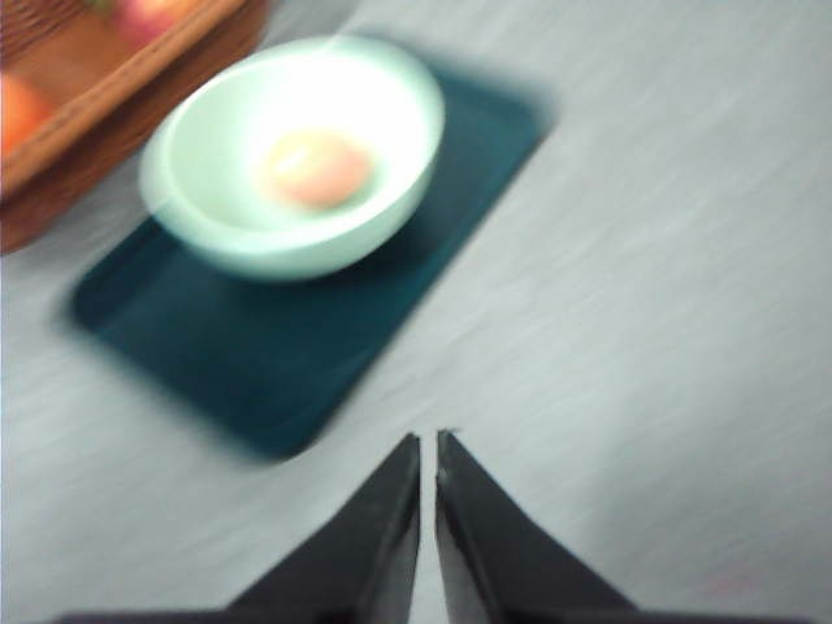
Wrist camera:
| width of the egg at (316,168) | 5.3 centimetres |
